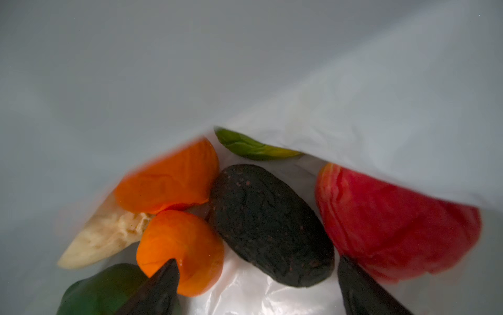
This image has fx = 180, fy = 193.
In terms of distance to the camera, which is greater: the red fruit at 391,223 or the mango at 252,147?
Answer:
Of the red fruit at 391,223 and the mango at 252,147, the one sitting further away is the mango.
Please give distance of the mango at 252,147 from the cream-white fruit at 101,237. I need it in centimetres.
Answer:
Straight-line distance, the mango at 252,147 to the cream-white fruit at 101,237: 12.2 cm.
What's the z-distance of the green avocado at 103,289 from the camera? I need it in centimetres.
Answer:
From the viewpoint of this photo, the green avocado at 103,289 is 12.0 cm away.
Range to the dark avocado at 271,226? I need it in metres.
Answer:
The camera is separated from the dark avocado at 271,226 by 0.102 m.
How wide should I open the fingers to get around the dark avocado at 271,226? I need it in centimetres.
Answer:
The width of the dark avocado at 271,226 is 5.1 cm.
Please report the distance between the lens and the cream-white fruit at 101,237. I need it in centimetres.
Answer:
The distance from the camera to the cream-white fruit at 101,237 is 12.3 cm.
